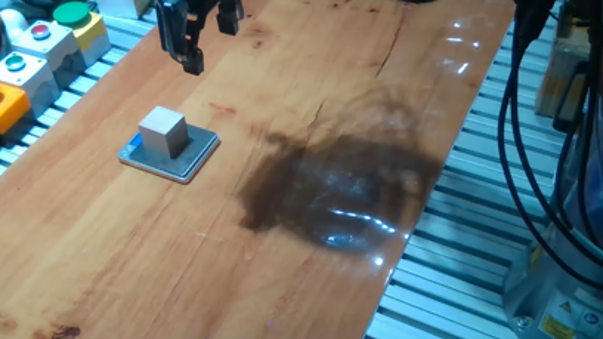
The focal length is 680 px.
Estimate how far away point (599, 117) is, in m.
0.530
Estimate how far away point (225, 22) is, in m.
0.859
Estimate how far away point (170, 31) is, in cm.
74.7
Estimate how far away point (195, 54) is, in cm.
78.9
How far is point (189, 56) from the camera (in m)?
0.787
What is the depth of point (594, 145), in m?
0.548
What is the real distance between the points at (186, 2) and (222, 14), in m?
0.110
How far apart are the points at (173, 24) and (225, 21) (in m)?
0.131
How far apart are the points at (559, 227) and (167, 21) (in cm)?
47.1
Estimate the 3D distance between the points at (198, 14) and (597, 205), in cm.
47.1
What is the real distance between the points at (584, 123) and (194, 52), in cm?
43.6
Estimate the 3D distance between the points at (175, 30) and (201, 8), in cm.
4.4
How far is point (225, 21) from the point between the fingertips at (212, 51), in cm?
4.5
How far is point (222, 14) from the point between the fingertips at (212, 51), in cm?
5.0
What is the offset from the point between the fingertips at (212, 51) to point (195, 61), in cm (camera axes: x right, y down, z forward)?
-1.3, 2.2, -4.6
